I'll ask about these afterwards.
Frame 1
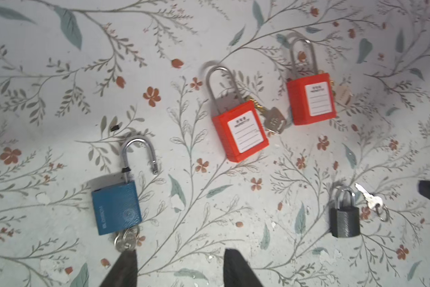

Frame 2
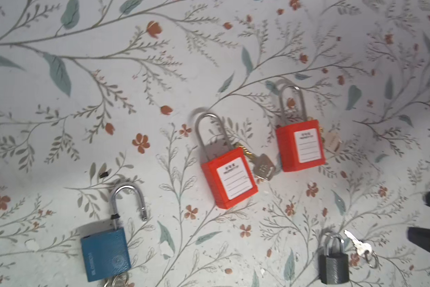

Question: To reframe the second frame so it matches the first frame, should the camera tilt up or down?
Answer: Down

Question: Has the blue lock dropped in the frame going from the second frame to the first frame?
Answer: No

